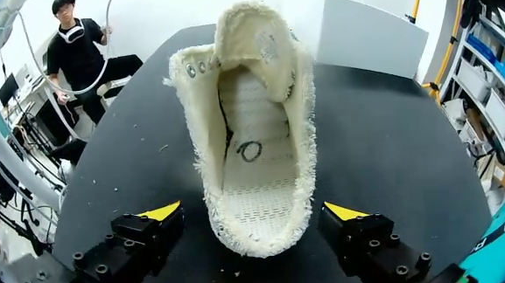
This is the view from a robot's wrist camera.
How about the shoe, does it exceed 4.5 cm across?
yep
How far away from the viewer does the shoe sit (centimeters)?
approx. 18.4 cm
